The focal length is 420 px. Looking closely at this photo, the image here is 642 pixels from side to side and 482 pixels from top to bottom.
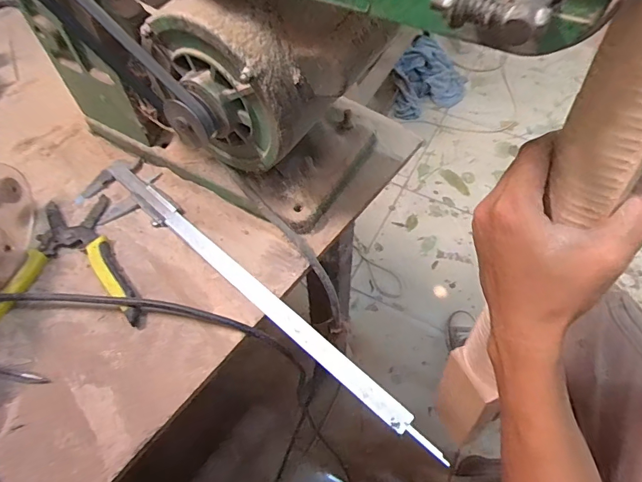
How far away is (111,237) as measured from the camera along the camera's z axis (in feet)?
1.304

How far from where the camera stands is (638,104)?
21.2 centimetres

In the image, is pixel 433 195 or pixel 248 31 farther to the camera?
pixel 433 195

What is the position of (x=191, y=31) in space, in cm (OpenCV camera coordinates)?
(-8.9, -14.3, 28.4)

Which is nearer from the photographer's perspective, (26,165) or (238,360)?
(26,165)

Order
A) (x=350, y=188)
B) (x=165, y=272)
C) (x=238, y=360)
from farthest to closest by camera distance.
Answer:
(x=238, y=360) → (x=350, y=188) → (x=165, y=272)

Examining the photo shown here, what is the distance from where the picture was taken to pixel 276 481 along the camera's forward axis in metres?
0.909

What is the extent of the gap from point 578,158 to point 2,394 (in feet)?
1.491

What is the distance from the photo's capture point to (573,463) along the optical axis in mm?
268

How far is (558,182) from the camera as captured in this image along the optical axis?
269mm

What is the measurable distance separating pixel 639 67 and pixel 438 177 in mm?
1190

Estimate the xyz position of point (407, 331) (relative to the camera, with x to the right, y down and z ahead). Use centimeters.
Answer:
(22.2, 23.3, 108.5)

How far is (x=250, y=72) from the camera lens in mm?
280

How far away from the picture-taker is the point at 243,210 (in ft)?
1.368

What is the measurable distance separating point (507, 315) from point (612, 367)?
33.8 cm

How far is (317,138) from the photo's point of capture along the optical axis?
0.417 meters

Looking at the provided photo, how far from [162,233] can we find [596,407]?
527 mm

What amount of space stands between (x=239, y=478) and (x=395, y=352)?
0.462 metres

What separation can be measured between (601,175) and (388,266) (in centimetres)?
94.7

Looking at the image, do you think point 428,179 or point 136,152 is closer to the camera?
point 136,152

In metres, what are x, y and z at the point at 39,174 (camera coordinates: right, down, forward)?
(-0.306, -0.072, 0.446)

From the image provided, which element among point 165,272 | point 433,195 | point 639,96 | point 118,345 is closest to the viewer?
point 639,96

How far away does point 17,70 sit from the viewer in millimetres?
546
